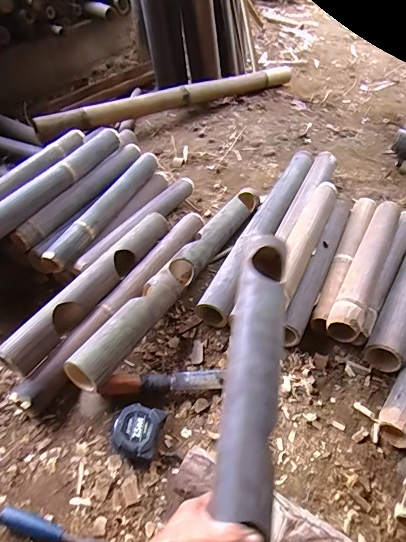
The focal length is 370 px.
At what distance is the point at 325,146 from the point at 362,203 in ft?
1.458

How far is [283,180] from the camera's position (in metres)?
1.105

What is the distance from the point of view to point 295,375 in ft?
2.406

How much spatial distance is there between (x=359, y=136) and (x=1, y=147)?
1294mm

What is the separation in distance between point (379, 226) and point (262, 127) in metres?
0.737

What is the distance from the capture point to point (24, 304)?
0.873 m

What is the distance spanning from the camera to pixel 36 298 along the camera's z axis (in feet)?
2.896

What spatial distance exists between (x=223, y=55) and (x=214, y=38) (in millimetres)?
105

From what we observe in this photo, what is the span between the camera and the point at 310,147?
1366 mm

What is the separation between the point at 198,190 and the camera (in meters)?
1.192

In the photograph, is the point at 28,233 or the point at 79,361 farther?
the point at 28,233

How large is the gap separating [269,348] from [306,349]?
0.336m

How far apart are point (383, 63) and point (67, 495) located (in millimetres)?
2247

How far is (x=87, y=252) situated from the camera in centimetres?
88.1

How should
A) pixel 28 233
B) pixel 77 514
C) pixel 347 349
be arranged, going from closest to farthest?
pixel 77 514 < pixel 347 349 < pixel 28 233

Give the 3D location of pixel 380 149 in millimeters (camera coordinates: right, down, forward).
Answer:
(641, -440, 1349)

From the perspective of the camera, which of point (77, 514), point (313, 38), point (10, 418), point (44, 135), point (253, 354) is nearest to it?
point (253, 354)

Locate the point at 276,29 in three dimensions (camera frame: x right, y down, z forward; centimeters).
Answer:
(46.3, -152.0, 234.5)

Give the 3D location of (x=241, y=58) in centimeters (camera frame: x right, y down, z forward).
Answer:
(18.0, -99.4, 174.5)

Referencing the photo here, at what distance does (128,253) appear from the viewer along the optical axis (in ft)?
2.816

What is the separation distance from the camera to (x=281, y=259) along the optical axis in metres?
0.602

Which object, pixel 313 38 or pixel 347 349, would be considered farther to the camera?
pixel 313 38

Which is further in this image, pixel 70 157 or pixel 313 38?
pixel 313 38
